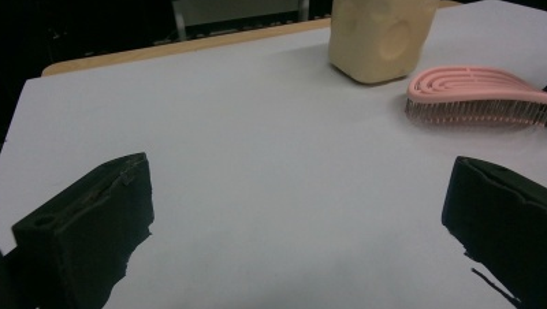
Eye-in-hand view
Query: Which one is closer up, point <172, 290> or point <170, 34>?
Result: point <172, 290>
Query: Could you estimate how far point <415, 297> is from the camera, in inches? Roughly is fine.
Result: 6
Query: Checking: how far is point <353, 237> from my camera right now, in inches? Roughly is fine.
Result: 7
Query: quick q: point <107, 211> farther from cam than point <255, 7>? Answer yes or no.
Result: no
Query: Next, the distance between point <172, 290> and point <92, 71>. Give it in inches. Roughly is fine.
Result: 12
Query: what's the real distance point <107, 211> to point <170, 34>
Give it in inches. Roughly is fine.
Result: 71
